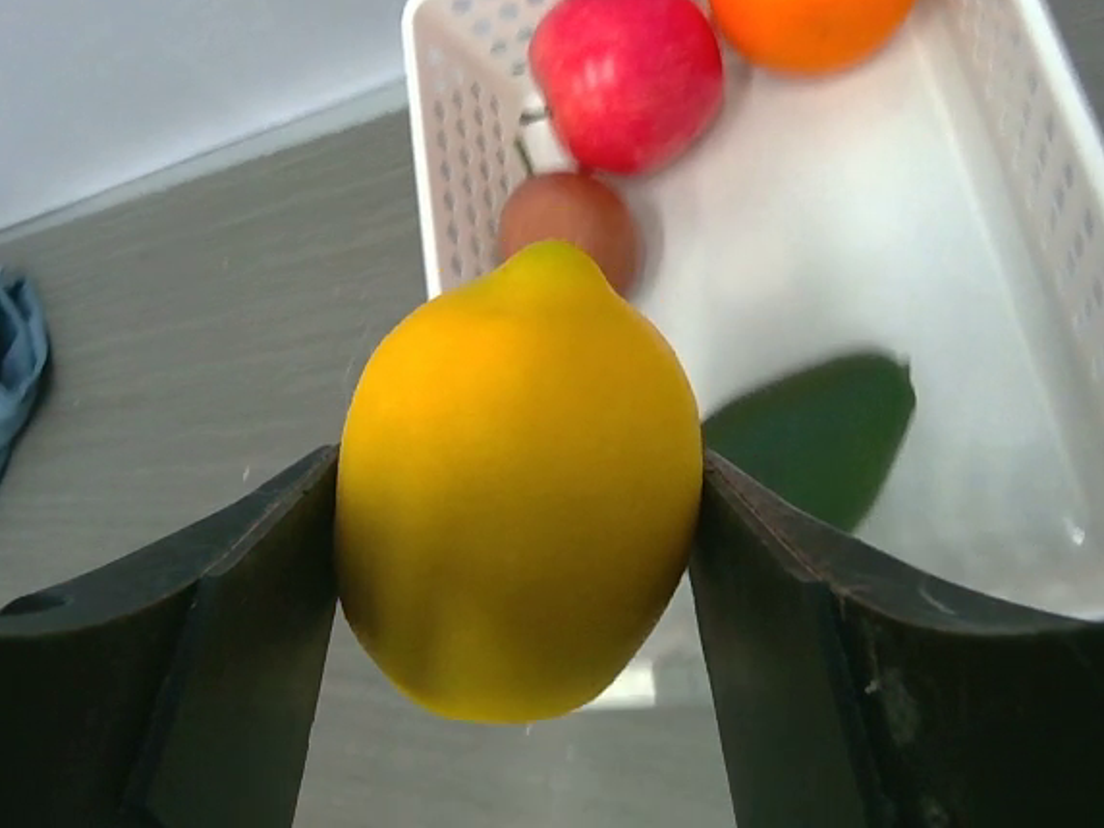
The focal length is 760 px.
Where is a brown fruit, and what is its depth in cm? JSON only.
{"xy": [578, 209], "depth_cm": 30.1}
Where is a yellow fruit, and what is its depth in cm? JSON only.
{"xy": [518, 500], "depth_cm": 10.3}
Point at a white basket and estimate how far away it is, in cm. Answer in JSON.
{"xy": [925, 205], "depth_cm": 28.1}
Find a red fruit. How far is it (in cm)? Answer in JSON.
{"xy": [624, 55], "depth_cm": 28.7}
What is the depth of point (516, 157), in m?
0.36
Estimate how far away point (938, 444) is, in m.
0.26
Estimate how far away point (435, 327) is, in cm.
11.4
